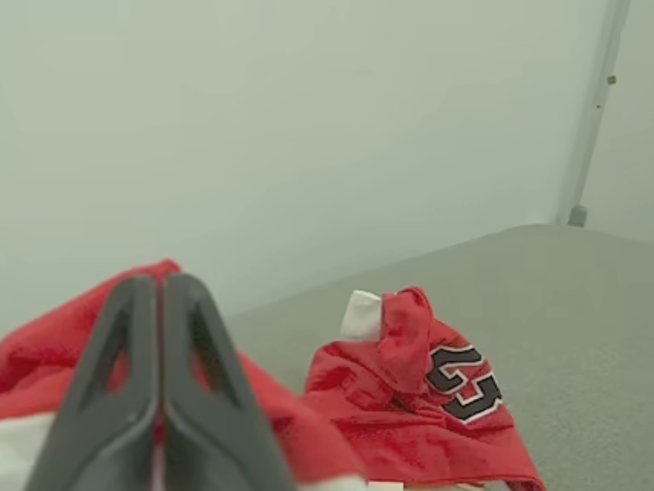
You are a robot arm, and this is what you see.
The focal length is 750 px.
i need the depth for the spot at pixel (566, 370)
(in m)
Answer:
0.793 m
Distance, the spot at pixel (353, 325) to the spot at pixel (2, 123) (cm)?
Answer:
44.6 cm
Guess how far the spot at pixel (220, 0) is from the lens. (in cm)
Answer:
95.3 cm
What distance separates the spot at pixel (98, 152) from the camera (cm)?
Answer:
88.7 cm
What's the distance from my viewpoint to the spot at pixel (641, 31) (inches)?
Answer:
67.5 in
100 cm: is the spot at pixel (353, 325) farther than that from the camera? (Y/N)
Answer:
N
